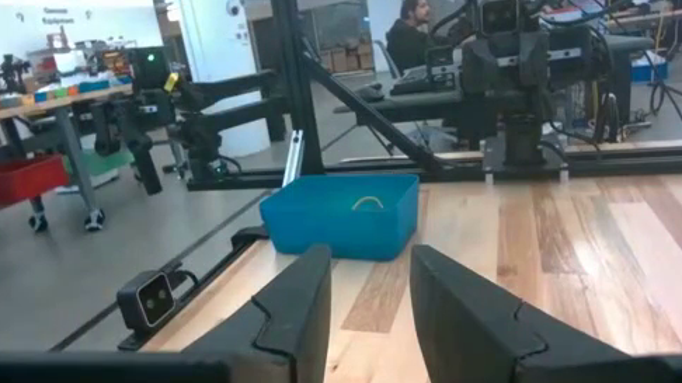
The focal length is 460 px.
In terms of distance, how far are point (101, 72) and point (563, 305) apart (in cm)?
386.8

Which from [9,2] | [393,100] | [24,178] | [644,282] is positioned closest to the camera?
[644,282]

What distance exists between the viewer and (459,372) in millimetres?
78

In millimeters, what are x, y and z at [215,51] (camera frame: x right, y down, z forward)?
(-988, -1102, 3542)

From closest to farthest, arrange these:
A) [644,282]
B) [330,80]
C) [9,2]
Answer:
[644,282], [330,80], [9,2]

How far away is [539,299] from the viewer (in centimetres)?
42.3

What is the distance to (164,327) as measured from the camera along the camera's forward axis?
464 mm

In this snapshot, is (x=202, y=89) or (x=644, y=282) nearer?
(x=644, y=282)

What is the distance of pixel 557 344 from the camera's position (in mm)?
63

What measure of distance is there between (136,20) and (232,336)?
208.44 inches

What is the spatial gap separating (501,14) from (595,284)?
340 mm

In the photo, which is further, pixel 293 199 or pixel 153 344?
pixel 293 199

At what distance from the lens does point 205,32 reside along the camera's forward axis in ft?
11.441

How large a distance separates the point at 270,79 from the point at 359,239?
423 millimetres

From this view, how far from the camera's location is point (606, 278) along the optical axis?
0.439 metres

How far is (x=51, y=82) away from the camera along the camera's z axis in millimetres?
3347

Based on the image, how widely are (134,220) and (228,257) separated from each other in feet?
10.246

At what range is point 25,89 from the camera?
318.3 centimetres

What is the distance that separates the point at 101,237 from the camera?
10.263ft

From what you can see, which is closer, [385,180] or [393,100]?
[385,180]

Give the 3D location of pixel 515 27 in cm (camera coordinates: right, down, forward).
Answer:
(21.6, -20.3, 56.4)

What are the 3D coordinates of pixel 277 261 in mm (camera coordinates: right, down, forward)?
(-80, 87, 572)

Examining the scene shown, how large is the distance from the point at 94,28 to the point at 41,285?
294.8 centimetres
